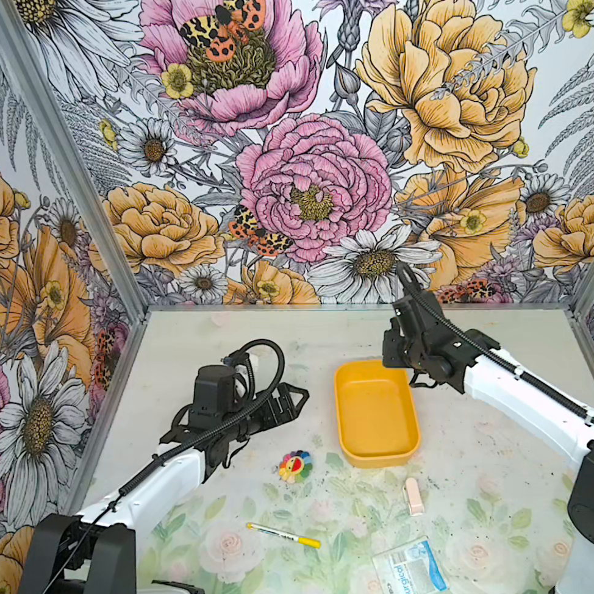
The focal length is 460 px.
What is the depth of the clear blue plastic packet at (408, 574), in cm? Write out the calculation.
Edge pixels: (379, 584), (438, 563)
Physical size ≈ 11.0 cm
Apparent size = √((438 − 379)² + (584 − 563)²) = 63 px
Distance = focal length × physical size ÷ apparent size = 460 × 11.0 ÷ 63 = 80.3 cm
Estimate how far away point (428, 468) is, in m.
0.947
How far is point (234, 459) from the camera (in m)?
0.771
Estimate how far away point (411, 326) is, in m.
0.689
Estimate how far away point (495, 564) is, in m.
0.830
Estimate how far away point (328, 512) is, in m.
0.891
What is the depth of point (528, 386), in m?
0.560
